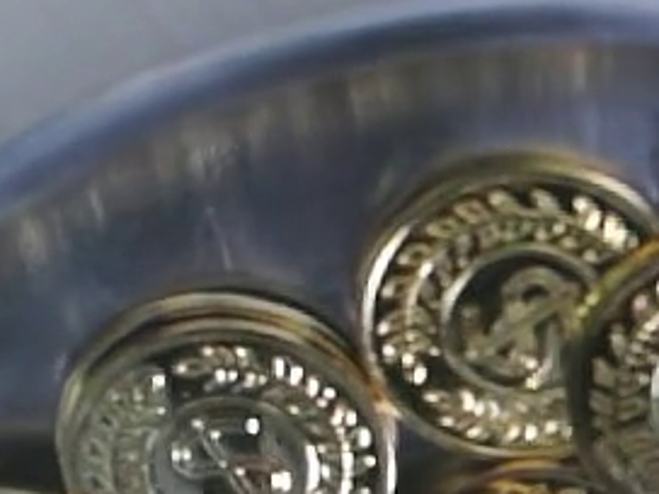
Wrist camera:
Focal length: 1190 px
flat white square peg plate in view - False
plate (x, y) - (430,76)
